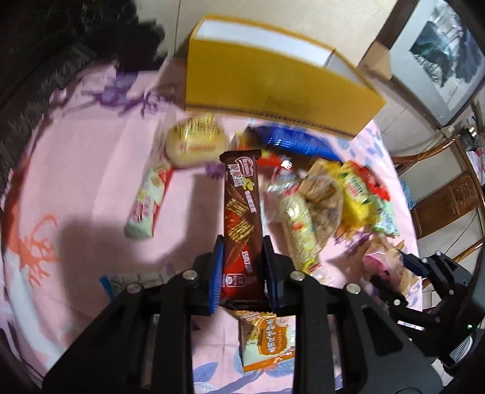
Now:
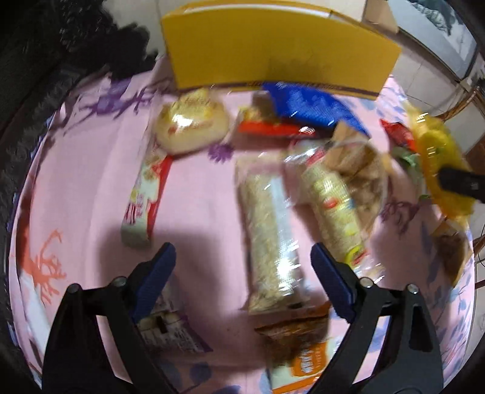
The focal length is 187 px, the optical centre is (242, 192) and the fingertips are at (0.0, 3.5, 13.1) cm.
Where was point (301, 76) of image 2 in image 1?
[292, 112]
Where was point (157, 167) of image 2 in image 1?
[163, 175]
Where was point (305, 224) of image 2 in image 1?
[275, 238]
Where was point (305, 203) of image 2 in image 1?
[277, 222]
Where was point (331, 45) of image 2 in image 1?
[325, 93]
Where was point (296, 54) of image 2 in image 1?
[291, 95]
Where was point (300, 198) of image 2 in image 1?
[274, 218]
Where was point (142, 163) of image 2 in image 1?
[149, 168]
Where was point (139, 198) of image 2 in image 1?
[147, 200]
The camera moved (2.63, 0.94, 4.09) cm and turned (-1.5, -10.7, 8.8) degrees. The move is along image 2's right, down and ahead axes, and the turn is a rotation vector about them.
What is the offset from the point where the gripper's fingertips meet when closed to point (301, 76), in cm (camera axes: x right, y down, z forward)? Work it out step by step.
Match in image 1: (292, 112)
Lens distortion: too large to triangulate
Depth by eye ≈ 20.3 cm
Right of the camera ≈ 7.9 cm
Down from the camera ≈ -15.4 cm
From the fingertips = (right, down, depth) - fingertips = (7.9, -15.4, 20.3) - (0.0, 3.5, 13.1) = (7.9, -18.9, 7.2) cm
If I closed now, would that point be between the fingertips? no
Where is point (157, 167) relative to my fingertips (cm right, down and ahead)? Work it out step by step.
Match in image 1: (163, 175)
Lens distortion: small
Without the rotation = (163, 175) rotated by (1.5, 10.7, -8.8) degrees = (199, 180)
Shift in x = 199 - 157 = 42 px
Pixels from centre = 199 - 242 = -43 px
Depth = (focal length * move right - pixels from centre * move ahead) / shift = (187 * 2.63 - (-43) * 4.09) / 42 = (491.81 - (-175.87)) / 42 = 667.68 / 42 = 15.9 cm
Right of the camera ≈ -7.8 cm
Down from the camera ≈ -2.3 cm
From the fingertips = (right, down, depth) - fingertips = (-7.8, -2.3, 15.9) - (0.0, 3.5, 13.1) = (-7.8, -5.8, 2.8) cm
If I closed now, would that point be between the fingertips? no
